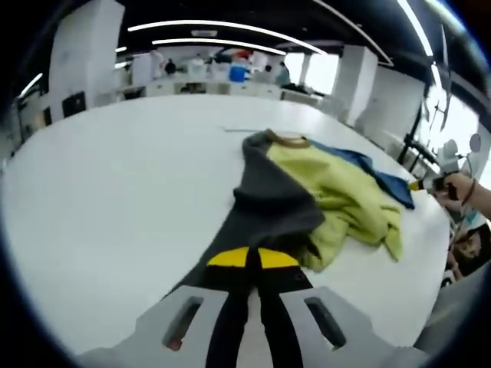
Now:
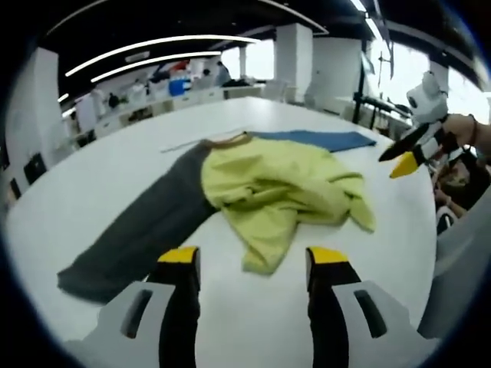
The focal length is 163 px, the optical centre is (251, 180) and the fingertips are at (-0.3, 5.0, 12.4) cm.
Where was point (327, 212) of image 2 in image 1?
[372, 233]
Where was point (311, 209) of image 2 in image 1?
[360, 226]
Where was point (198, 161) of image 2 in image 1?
[260, 150]
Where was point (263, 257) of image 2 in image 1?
[319, 256]
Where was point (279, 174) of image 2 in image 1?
[345, 187]
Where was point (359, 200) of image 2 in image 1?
[395, 232]
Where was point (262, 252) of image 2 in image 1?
[320, 251]
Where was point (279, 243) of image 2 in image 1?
[333, 247]
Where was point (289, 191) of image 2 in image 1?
[348, 205]
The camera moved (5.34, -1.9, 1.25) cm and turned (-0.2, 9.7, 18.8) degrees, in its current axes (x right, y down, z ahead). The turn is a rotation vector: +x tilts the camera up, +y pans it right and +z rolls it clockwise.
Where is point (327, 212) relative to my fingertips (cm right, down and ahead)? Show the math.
In image 1: (372, 233)
Lens distortion: large, but it has little effect on this depth
With the camera's turn undone = (372, 233) rotated by (0.2, -9.7, -18.8) degrees = (343, 194)
Parallax in y = 194 - 212 = -18 px
Pixels from centre = 194 - 180 = 14 px
Depth = (focal length × move down - pixels from centre × move ahead) / parallax = (163 × (-1.9) - 14 × 1.25) / (-18) = (-309.7 - 17.5) / (-18) = -327.2 / (-18) = 18.2 cm
Right of the camera ≈ 9.2 cm
Down from the camera ≈ 4.0 cm
From the fingertips = (right, down, depth) - fingertips = (9.2, 4.0, 18.2) - (-0.3, 5.0, 12.4) = (9.5, -1.0, 5.8) cm
Would closing now pinch that exact spot? no
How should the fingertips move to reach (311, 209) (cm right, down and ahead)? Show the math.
In image 1: (360, 226)
Lens distortion: too large to triangulate
Estimated depth ≈ 18.2 cm
Right of the camera ≈ 7.0 cm
Down from the camera ≈ 3.5 cm
From the fingertips = (right, down, depth) - fingertips = (7.0, 3.5, 18.2) - (-0.3, 5.0, 12.4) = (7.3, -1.5, 5.8) cm
Would closing now pinch that exact spot? no
